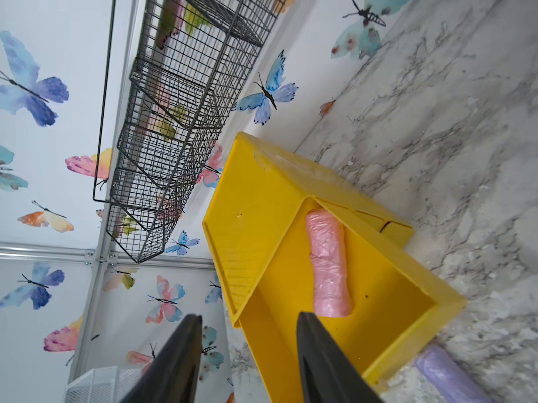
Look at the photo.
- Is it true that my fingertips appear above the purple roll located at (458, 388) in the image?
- Yes.
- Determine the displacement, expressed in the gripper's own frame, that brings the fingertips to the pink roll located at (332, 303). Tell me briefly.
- You'd move 3.4 inches right, 3.7 inches down and 3.7 inches forward.
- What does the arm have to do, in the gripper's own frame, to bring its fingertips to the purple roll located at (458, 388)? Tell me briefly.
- Move 9.1 inches right, 7.6 inches down and 2.9 inches forward.
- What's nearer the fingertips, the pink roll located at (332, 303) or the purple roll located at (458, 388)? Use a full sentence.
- Among the pink roll located at (332, 303) and the purple roll located at (458, 388), the end effector's fingertips are closer to the pink roll.
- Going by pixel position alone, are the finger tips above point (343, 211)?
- No.
